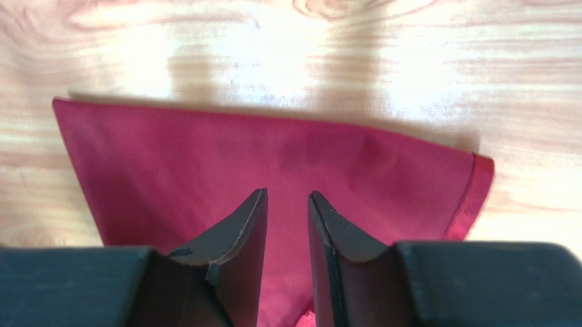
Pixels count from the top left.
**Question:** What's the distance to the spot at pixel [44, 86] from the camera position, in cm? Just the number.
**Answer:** 18.4

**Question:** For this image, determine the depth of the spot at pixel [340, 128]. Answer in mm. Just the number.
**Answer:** 154

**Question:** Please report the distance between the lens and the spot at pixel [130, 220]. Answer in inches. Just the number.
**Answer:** 8.5

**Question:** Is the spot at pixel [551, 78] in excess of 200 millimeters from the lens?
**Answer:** Nope

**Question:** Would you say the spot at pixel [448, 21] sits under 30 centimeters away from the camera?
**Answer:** Yep

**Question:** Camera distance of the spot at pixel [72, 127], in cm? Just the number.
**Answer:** 18.6

